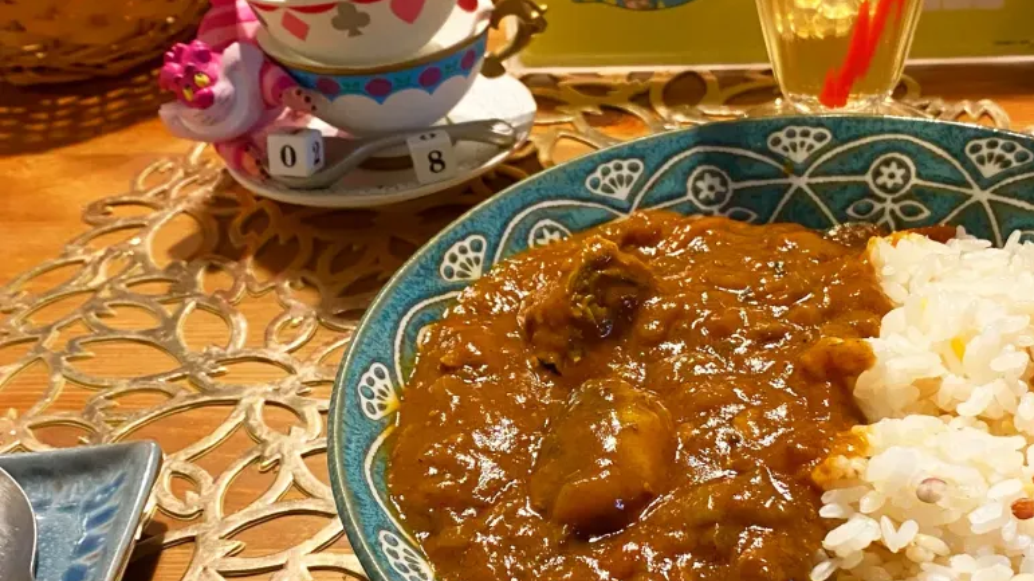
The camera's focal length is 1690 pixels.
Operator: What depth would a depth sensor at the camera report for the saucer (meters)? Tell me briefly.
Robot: Somewhere near 0.597 m.
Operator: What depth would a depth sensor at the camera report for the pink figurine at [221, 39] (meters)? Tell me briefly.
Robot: Somewhere near 0.588 m.
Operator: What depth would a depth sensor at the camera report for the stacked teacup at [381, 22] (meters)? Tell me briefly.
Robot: Somewhere near 0.565 m.
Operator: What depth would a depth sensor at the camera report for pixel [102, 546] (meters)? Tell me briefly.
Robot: Somewhere near 0.458 m.
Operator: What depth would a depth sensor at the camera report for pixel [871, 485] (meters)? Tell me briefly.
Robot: Somewhere near 0.438 m.
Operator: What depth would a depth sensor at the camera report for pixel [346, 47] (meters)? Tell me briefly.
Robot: Somewhere near 0.569 m.
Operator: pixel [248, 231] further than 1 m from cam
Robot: no
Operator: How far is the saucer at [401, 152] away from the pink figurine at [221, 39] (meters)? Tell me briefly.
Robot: It's about 0.073 m.
